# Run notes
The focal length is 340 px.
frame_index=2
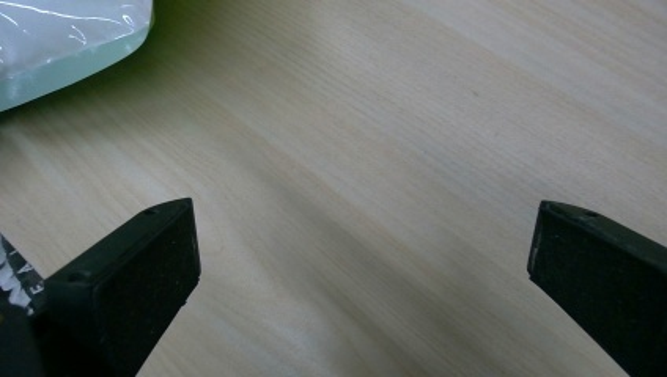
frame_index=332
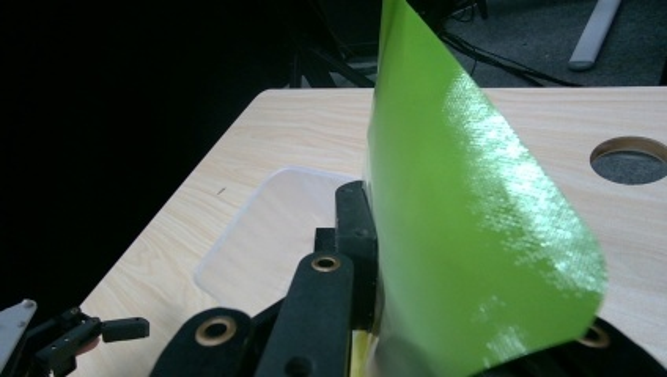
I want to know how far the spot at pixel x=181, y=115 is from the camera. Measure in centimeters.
100.7
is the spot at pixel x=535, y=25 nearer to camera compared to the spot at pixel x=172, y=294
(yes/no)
no
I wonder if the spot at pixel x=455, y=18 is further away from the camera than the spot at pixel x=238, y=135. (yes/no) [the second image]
yes
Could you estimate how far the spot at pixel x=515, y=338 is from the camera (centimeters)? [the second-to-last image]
12.0
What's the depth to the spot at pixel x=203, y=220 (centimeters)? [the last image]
48.1
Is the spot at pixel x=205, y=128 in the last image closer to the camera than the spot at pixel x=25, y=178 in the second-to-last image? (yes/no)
no
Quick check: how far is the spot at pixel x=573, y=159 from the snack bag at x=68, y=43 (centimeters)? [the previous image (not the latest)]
19.0
